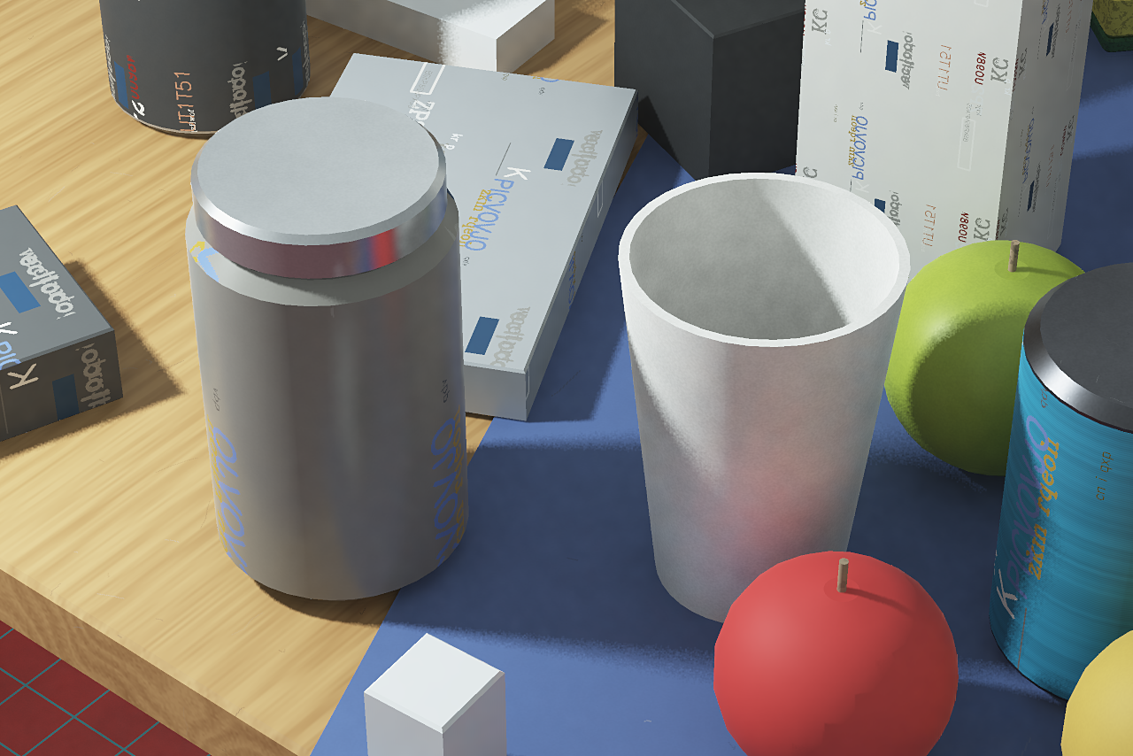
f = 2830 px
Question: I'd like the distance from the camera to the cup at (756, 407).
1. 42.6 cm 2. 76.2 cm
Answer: 2

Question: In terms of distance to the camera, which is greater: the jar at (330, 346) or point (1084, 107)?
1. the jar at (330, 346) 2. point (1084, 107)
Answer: 2

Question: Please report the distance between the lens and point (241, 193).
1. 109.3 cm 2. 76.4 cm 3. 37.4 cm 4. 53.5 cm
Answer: 2

